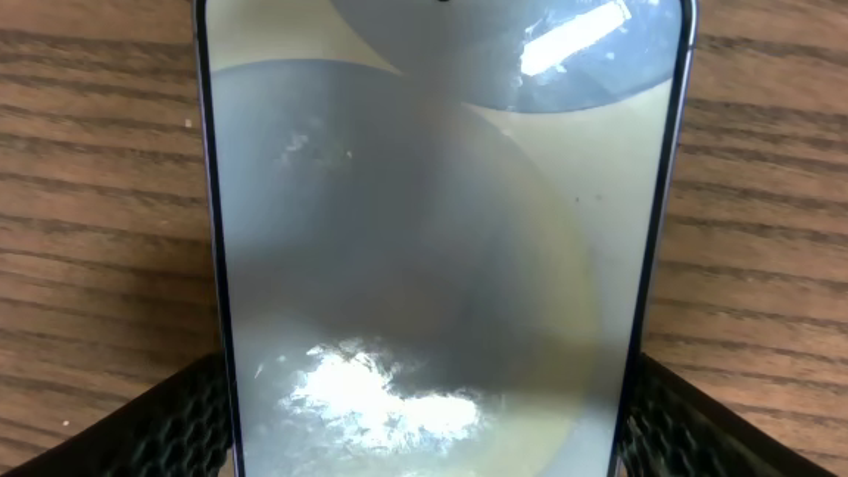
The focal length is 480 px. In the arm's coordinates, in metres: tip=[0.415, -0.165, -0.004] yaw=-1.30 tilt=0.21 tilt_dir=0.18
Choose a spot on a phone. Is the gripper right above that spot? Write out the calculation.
Phone: pixel (436, 168)
Where the gripper would land: (410, 382)
Gap right in the picture ≈ 0.004 m
Gap up in the picture ≈ 0.044 m
Picture right, in the arm's axes = (cos(yaw), sin(yaw)) = (cos(-1.30), sin(-1.30)) = (0.267, -0.964)
Picture up, in the arm's axes = (-sin(yaw), cos(yaw)) = (0.964, 0.267)
Move = gap right × picture right + gap up × picture up = 0.004 × (0.267, -0.964) + 0.044 × (0.964, 0.267) = (0.043, 0.008) m
Goal = tip + move = (0.415, -0.165) + (0.043, 0.008) = (0.458, -0.157) m
Distance to move = √(0.043² + 0.008²) = 0.044 m
Lined up (within 0.02 m)? 0.044 ≥ 0.02, so no
